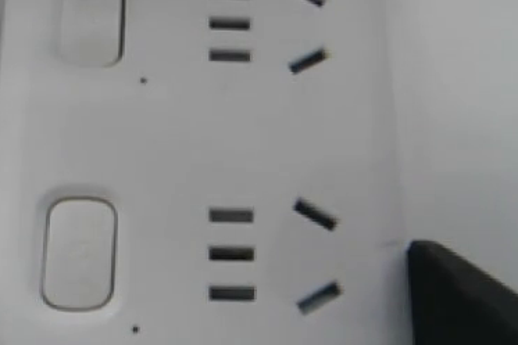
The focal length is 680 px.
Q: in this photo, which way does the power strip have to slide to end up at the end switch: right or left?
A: left
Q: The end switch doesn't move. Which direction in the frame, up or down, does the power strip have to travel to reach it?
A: down
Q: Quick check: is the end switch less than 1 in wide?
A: yes
